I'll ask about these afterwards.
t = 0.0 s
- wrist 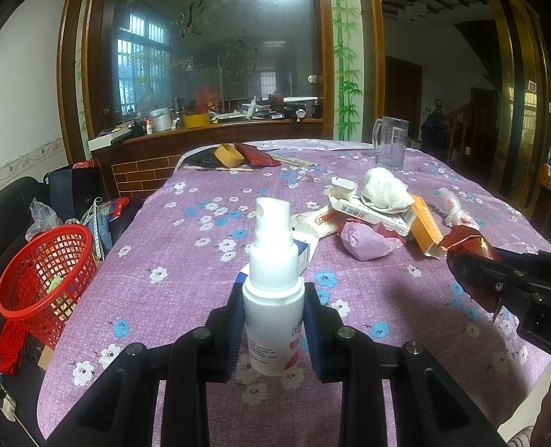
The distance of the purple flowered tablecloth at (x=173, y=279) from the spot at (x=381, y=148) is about 62cm.
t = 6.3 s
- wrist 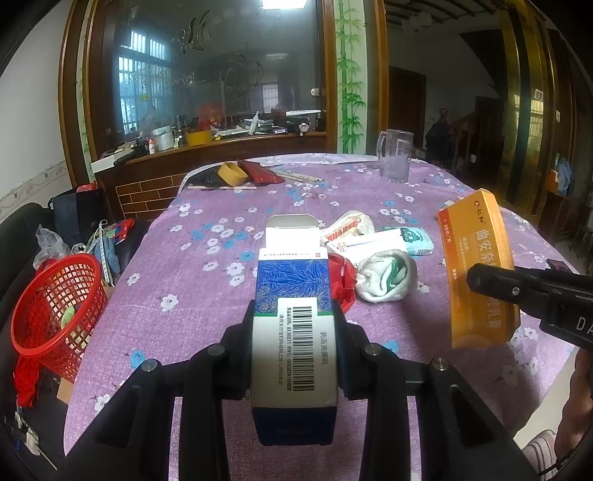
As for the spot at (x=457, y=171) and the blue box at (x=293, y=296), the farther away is the spot at (x=457, y=171).
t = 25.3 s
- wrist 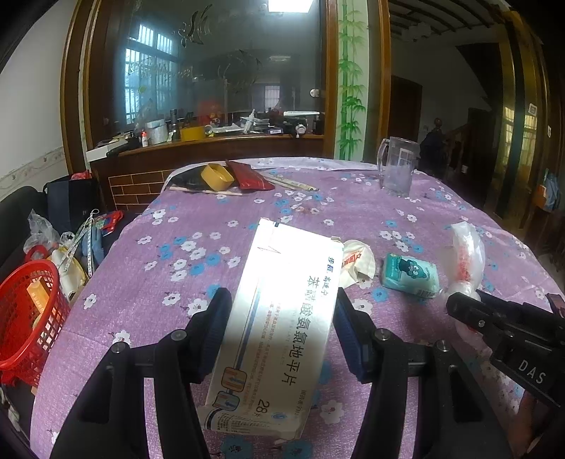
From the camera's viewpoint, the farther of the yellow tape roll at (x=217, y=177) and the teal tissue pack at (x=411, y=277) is the yellow tape roll.
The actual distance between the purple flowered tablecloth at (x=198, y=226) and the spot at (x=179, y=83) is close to 92cm.
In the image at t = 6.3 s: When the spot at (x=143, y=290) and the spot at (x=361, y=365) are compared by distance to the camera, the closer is the spot at (x=361, y=365).
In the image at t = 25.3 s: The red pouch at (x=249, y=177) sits 50cm from the camera.
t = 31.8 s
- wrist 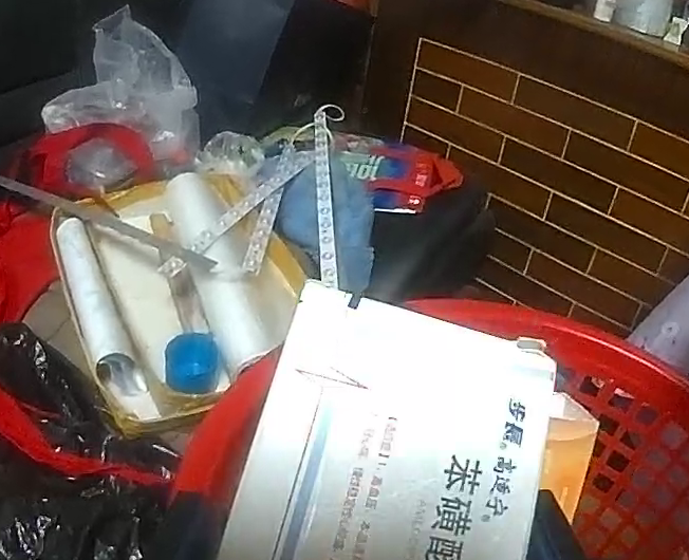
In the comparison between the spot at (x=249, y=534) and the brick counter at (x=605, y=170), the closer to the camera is the spot at (x=249, y=534).
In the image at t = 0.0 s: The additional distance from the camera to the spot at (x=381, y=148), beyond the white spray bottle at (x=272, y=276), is 50cm.
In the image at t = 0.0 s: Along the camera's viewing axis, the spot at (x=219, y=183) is 48cm out.
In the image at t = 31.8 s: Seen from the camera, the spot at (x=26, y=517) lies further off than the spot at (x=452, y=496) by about 38cm.
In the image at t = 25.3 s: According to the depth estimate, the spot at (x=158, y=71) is 73cm from the camera.
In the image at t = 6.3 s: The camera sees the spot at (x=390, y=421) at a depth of 4cm.
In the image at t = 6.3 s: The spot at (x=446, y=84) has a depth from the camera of 309cm.
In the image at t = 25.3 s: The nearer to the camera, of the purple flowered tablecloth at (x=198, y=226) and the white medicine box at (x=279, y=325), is the white medicine box.
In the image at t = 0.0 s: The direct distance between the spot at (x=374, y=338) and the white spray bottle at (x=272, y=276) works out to 14cm.
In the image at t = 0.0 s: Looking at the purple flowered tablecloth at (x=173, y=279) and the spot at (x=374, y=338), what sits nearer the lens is the spot at (x=374, y=338).
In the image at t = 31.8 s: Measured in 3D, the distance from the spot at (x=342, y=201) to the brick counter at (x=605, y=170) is 39cm.
